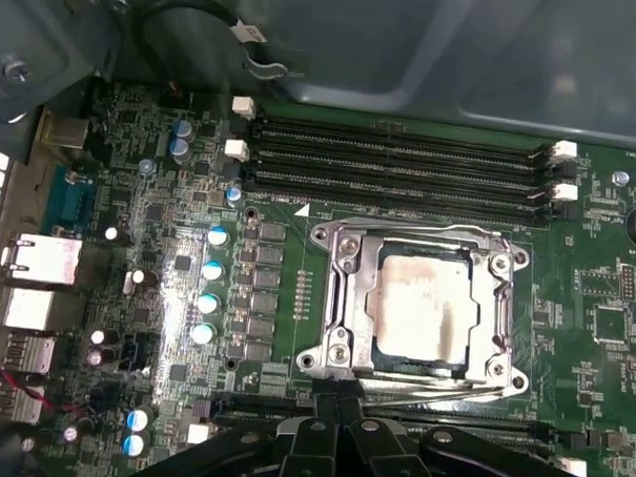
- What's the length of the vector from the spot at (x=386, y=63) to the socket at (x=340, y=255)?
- About 0.084 metres.
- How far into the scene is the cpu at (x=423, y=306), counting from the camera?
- Somewhere near 0.182 metres.
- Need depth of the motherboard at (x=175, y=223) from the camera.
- Maybe 0.187 metres.
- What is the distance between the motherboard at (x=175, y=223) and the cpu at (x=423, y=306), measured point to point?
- It's about 0.116 metres.
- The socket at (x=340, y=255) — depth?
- Roughly 0.187 metres.
